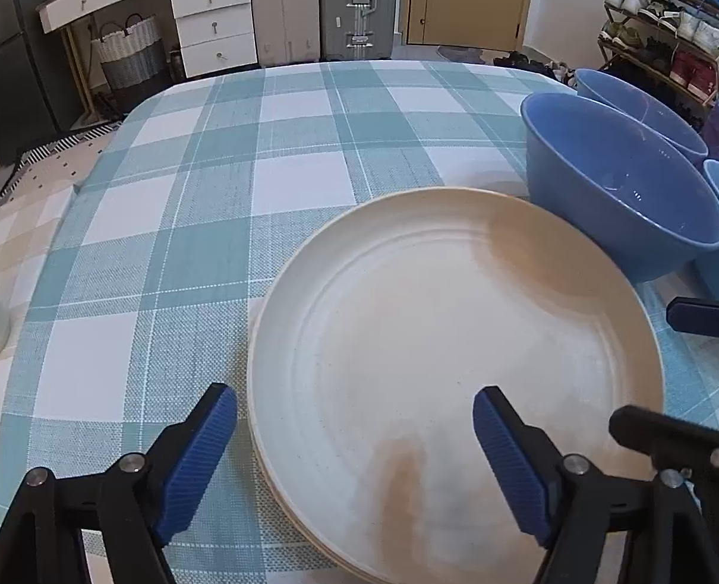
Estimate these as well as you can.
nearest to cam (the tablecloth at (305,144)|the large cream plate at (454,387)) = large cream plate
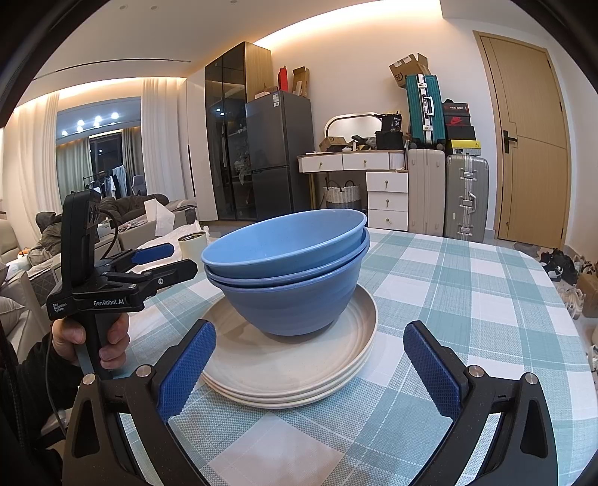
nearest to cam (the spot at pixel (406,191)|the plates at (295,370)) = plates at (295,370)
